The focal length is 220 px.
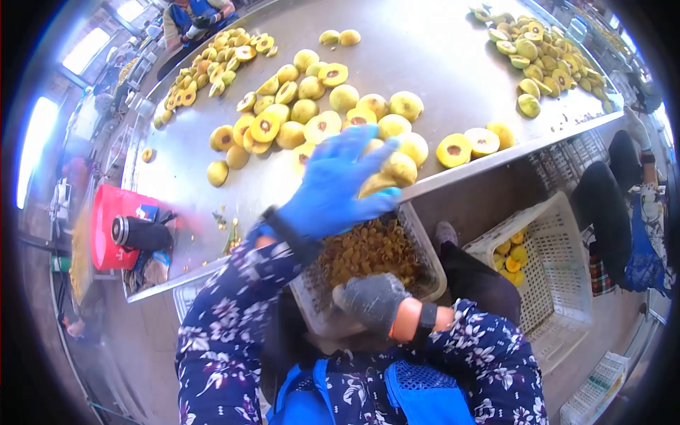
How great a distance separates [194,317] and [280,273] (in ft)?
0.403

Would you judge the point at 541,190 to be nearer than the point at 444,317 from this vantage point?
No

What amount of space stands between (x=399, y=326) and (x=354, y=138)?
248 mm

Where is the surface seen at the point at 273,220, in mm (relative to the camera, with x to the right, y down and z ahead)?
(-83, 3, 224)

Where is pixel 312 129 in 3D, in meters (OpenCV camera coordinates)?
(-0.071, -0.171, 0.390)

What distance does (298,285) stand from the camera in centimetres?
53.2

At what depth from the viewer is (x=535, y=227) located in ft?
2.005

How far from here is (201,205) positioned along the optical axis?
466mm

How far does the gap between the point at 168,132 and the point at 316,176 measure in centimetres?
79.8

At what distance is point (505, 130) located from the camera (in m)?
0.325

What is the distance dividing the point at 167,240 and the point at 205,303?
480 millimetres

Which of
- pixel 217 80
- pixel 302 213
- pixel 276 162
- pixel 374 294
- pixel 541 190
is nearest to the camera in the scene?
pixel 302 213

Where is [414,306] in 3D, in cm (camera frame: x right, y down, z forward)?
(8.8, 12.0, 26.8)

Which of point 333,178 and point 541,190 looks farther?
point 541,190

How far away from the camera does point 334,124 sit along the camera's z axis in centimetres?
38.6

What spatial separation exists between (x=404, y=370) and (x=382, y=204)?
215 millimetres

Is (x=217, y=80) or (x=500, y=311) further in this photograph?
(x=217, y=80)

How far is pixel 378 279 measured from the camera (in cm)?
31.9

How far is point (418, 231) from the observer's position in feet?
1.613

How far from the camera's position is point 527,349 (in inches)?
6.97

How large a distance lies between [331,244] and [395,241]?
221mm

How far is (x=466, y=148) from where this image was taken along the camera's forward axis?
32.1 cm

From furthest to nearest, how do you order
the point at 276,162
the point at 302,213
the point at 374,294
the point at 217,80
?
the point at 217,80
the point at 276,162
the point at 374,294
the point at 302,213
